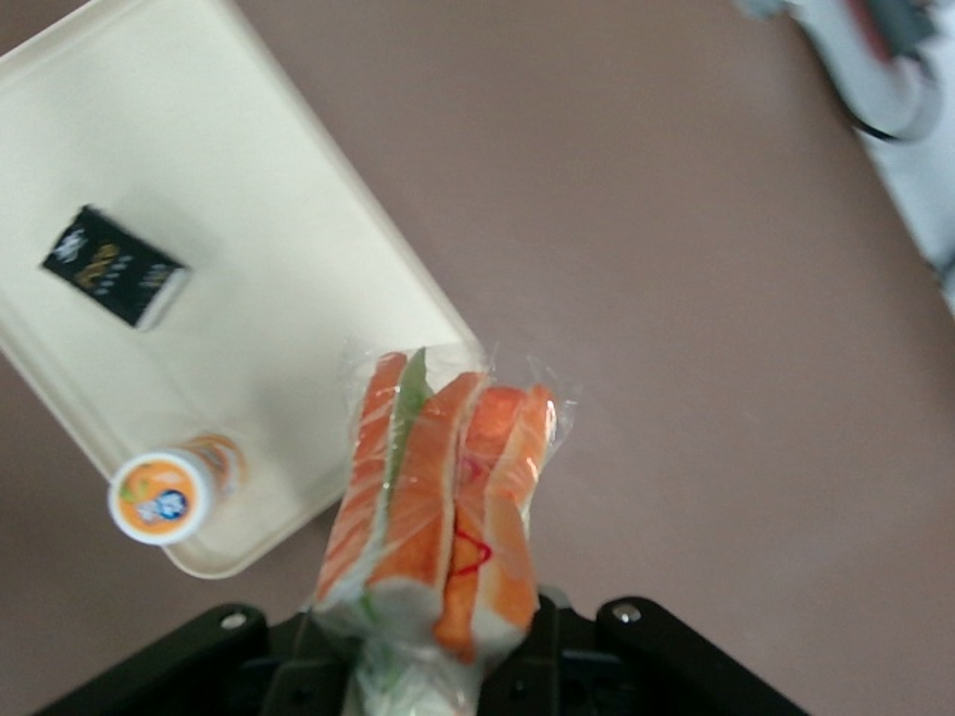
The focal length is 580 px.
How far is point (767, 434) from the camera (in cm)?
46.1
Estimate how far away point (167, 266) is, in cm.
38.5
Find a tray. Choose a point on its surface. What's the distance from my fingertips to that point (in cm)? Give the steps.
Where the fingertips would meet: at (448, 556), depth ≈ 15.5 cm
Tray: at (151, 111), depth ≈ 40.7 cm
Forward = object depth - fingertip depth = 40.7 - 15.5 = 25.2 cm
Right of the fingertips ≈ -22.8 cm
Down from the fingertips ≈ -23.1 cm
Total distance = √(forward² + right² + down²) = √(25.2² + (-22.8)² + (-23.1)²) = 41.1 cm
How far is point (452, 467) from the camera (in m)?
0.122
